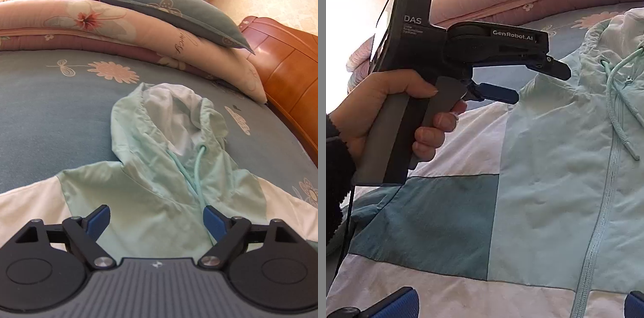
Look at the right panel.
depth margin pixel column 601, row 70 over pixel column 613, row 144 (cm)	8
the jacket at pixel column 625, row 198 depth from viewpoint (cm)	24
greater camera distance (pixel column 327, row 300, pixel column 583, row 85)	pixel column 583, row 85
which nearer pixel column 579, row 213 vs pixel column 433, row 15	pixel column 579, row 213
